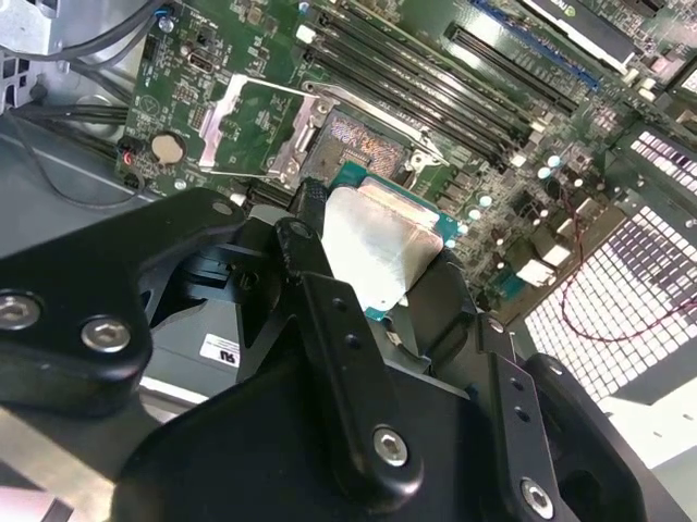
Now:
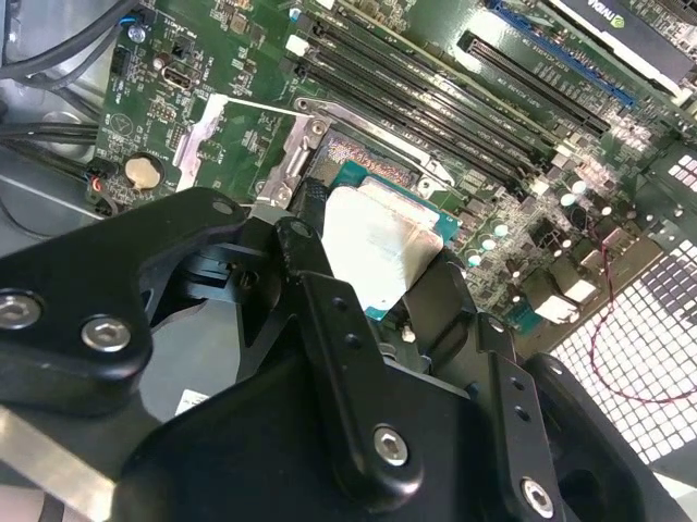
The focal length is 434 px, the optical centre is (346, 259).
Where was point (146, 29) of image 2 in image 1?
[174, 21]
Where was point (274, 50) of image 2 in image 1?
[286, 39]
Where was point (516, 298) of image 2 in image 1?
[501, 265]
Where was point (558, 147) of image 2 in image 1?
[532, 124]
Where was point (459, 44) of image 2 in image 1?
[445, 33]
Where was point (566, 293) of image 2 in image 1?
[545, 257]
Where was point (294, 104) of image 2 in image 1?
[302, 87]
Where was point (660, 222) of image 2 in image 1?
[625, 191]
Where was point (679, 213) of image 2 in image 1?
[640, 184]
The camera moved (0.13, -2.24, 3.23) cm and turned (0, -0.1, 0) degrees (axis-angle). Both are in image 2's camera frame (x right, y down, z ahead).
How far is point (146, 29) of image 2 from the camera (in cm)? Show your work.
In image 1: (174, 21)
Lens distortion: small
Without the rotation = (174, 21) rotated by (0, 0.1, 0) degrees = (175, 21)
Disparity in x = 175 − 146 = 29 px
Pixels from centre = 175 − 346 = -171 px
Depth = (focal length × move right − pixels from centre × move ahead) / disparity = (434 × 0.13 − (-171) × 3.23) / 29 = (56.42 − (-552.33)) / 29 = 608.75 / 29 = 21.0 cm
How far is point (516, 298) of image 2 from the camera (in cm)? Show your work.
In image 1: (501, 265)
Lens distortion: small
Without the rotation = (501, 265) rotated by (0, 0.1, 0) degrees = (502, 265)
Disparity in y = 265 − 298 = -33 px
Pixels from centre = 265 − 259 = 6 px
Depth = (focal length × move down − pixels from centre × move ahead) / disparity = (434 × (-2.24) − 6 × 3.23) / (-33) = (-972.16 − 19.38) / (-33) = -991.54 / (-33) = 30.0 cm
